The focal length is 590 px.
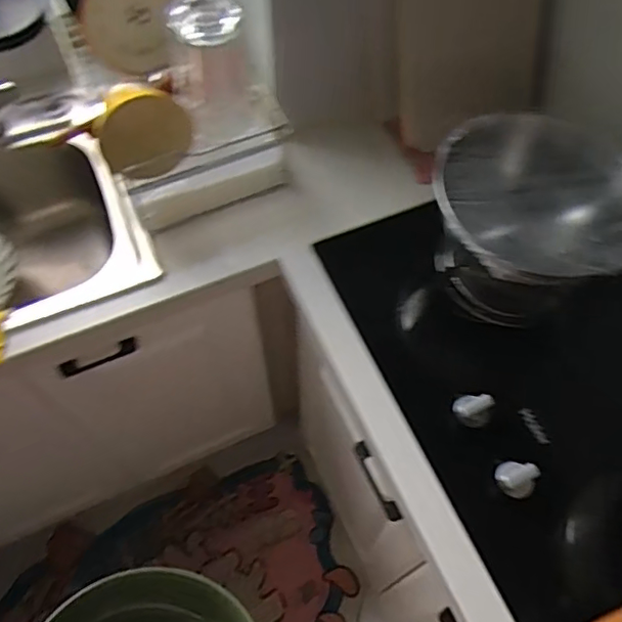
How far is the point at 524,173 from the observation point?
690 mm

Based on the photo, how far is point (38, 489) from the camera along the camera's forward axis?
46.52 inches

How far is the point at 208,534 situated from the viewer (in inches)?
55.10

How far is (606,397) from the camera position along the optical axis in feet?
2.522

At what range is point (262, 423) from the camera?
54.71 inches

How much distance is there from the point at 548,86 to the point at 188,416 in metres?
0.893

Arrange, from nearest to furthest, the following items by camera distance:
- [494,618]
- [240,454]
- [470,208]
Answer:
[494,618] < [470,208] < [240,454]

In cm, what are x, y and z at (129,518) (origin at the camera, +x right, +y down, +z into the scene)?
(-42.4, 48.4, 140.7)

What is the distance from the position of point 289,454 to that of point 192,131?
3.042 feet

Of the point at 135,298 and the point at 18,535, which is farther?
the point at 18,535

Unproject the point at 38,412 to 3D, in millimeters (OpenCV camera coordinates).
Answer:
(-416, 155, 922)

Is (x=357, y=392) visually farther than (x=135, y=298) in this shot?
No

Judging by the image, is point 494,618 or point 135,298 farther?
point 135,298

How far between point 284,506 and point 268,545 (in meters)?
0.093

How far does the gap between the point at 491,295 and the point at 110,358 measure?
546 millimetres

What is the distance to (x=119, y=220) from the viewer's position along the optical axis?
887mm

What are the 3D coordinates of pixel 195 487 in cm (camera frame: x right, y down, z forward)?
(-27.7, 42.5, 144.2)

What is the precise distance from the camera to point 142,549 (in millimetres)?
1370

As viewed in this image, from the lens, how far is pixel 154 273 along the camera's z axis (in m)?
0.829

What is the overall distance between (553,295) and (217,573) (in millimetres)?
1005

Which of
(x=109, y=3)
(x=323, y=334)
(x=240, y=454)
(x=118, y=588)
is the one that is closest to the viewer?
(x=118, y=588)

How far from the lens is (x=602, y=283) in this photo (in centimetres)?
75.7

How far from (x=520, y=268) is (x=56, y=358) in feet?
2.009
